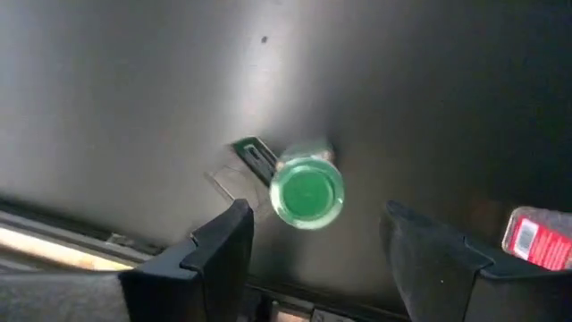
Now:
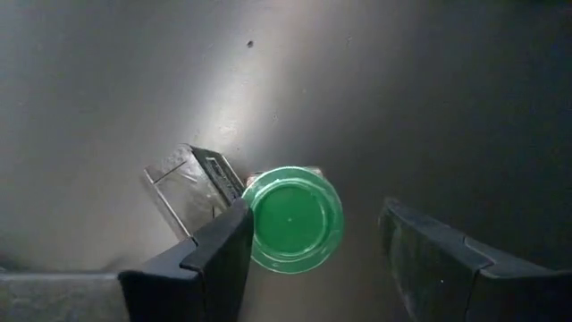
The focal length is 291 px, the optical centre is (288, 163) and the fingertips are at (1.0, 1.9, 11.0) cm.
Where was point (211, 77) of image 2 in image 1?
[237, 74]
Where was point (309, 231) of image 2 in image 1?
[324, 203]
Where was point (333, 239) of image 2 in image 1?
[338, 204]
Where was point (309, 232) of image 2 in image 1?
[324, 204]
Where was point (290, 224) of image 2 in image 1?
[307, 198]
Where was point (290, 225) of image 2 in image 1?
[307, 198]
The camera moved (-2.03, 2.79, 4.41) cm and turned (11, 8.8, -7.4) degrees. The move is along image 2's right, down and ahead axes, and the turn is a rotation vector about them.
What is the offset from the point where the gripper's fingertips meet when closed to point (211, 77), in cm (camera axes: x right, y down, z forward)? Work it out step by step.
Same point in image 1: (237, 74)
Lens distortion: small
Corrected for the turn = (237, 74) rotated by (-11, -8.8, 7.4) degrees = (201, 122)
Disparity in y = 122 - 77 = 45 px
Pixels from centre = 122 - 163 = -41 px
Depth = (focal length * move down - pixels from centre * move ahead) / disparity = (291 * 2.79 - (-41) * 4.41) / 45 = (811.89 - (-180.81)) / 45 = 992.7 / 45 = 22.1 cm
Right of the camera = (x - centre x) * depth / focal length = (211 - 288) * 22.1 / 291 = -5.8 cm
Down from the camera = (y - centre y) * depth / focal length = (77 - 163) * 22.1 / 291 = -6.5 cm
From the fingertips = (right, down, depth) - fingertips = (-5.8, -6.5, 22.1) - (1.0, 1.9, 11.0) = (-6.8, -8.4, 11.1) cm
Would closing now pinch that exact spot? no
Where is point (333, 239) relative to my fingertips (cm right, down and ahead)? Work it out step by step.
Same point in image 1: (338, 204)
Lens distortion: small
Corrected for the turn = (338, 204) rotated by (-11, -8.8, 7.4) degrees = (285, 266)
Disparity in x = 285 - 333 = -48 px
Pixels from centre = 285 - 288 = -3 px
Depth = (focal length * move right - pixels from centre * move ahead) / disparity = (291 * (-2.03) - (-3) * 4.41) / (-48) = (-590.73 - (-13.23)) / (-48) = -577.5 / (-48) = 12.0 cm
Right of the camera = (x - centre x) * depth / focal length = (333 - 288) * 12.0 / 291 = 1.9 cm
Down from the camera = (y - centre y) * depth / focal length = (239 - 163) * 12.0 / 291 = 3.1 cm
From the fingertips = (right, down, depth) - fingertips = (1.9, 3.1, 12.0) - (1.0, 1.9, 11.0) = (0.9, 1.2, 1.0) cm
Would closing now pinch that exact spot? maybe
